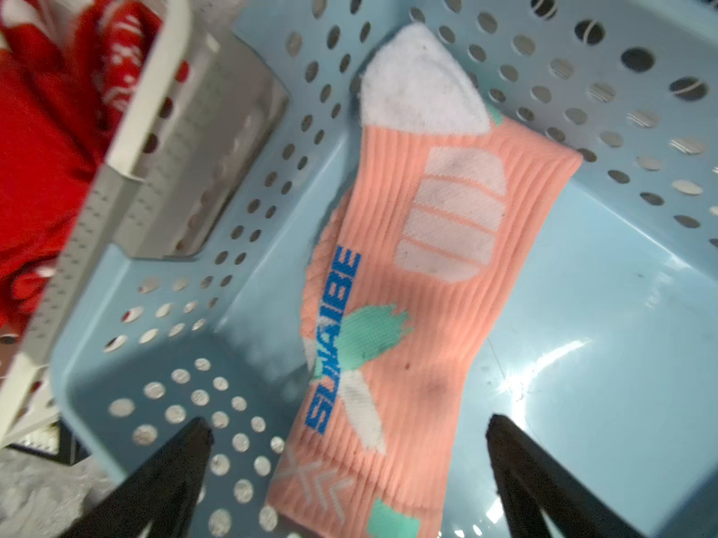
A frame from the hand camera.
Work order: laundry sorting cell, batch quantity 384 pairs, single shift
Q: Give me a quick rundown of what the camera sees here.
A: A ribbed sock with lettering down one side lies in a plastic basket with holes in its walls. Some patterned fabric is visible outside the basket at the upper left. Two dark, blurry gripper fingers reach in from the bottom edge.
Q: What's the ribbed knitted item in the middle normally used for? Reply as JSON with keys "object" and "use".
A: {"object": "sock", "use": "worn on the foot for warmth and cushioning"}
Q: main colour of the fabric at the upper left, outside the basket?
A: Red, with some white
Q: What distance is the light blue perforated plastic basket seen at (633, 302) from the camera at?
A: ~14.7 centimetres
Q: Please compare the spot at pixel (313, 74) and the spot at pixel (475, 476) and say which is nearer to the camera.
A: the spot at pixel (313, 74)
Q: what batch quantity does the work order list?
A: The work order lists a batch quantity of 384 pairs.
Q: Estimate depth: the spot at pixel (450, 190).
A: ~13.1 centimetres
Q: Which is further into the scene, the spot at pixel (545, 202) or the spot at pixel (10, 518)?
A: the spot at pixel (10, 518)
